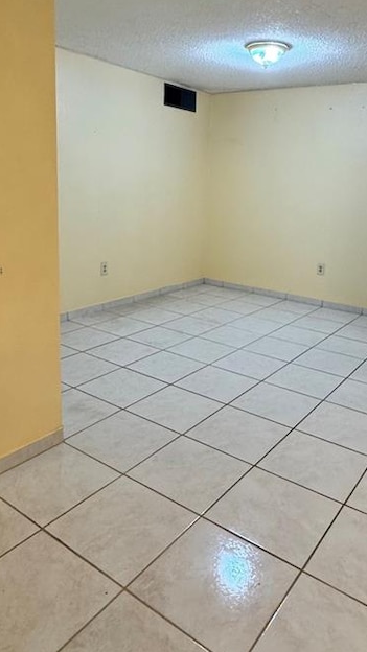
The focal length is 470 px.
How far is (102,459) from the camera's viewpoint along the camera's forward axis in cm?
230

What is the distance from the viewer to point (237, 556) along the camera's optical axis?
1.77 meters

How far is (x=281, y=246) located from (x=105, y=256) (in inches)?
75.9

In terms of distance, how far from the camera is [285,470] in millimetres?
2239

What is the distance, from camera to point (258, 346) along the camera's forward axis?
3.79 metres

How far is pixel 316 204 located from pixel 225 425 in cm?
301

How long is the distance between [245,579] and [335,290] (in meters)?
3.66

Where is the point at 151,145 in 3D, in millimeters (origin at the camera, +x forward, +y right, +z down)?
(4631, -323, -1851)

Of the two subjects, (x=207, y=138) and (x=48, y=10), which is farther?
(x=207, y=138)

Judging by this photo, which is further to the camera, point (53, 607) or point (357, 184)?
point (357, 184)

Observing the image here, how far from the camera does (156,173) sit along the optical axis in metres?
4.77

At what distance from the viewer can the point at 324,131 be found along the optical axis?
448cm

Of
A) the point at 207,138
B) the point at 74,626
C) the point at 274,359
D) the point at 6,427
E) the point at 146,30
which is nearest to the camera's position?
the point at 74,626

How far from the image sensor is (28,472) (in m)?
2.20

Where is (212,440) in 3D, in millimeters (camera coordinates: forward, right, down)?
(2460, 153, 557)

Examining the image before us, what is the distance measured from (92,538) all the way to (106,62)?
3.77 m

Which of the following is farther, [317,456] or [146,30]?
[146,30]

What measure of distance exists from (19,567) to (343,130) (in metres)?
4.36

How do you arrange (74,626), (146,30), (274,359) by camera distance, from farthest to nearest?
(274,359) > (146,30) > (74,626)

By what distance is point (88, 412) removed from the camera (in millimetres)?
2715

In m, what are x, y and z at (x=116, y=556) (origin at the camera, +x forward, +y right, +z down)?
(1.76, -0.23, 0.79)

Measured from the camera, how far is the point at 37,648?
1456mm

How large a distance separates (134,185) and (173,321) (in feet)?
4.65
